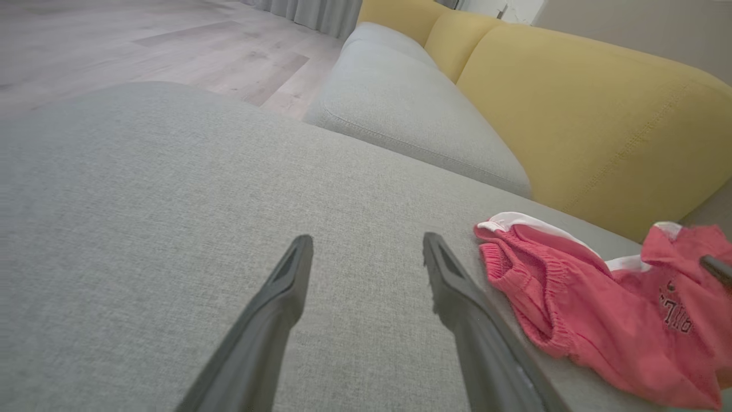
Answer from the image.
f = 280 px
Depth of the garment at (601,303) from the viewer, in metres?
0.211 metres.
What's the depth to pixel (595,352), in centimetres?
It's about 20.1 centimetres away.
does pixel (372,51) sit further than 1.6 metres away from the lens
No.
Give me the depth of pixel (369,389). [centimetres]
That's 15.8 centimetres.
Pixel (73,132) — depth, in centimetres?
Depth: 23.5 centimetres.
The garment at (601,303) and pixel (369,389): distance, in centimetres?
Close to 19.1 centimetres.
